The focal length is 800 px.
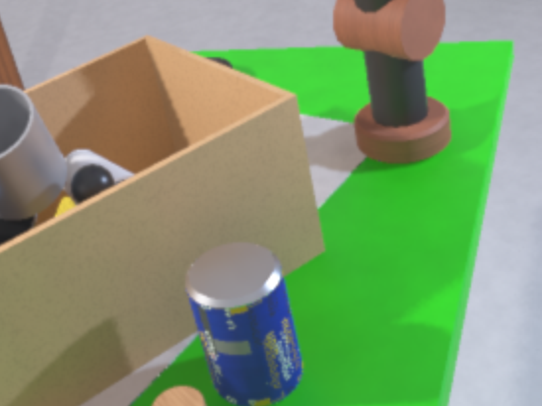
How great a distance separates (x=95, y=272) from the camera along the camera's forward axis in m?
0.64

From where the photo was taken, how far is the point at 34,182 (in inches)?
26.88

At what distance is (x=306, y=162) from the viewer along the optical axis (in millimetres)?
738

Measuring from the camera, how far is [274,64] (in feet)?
3.82

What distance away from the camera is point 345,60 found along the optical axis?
1.13m

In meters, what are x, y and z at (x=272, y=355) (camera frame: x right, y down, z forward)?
(-0.001, 0.112, 0.627)

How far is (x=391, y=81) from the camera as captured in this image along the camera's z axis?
85.9 centimetres

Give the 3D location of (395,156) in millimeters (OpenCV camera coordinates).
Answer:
(129, -52, 888)

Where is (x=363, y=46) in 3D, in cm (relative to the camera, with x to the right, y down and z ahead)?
(9.4, -16.4, 84.6)

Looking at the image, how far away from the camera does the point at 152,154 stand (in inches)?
37.02

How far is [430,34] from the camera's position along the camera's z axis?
83.7 centimetres

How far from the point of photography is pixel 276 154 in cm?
71.2
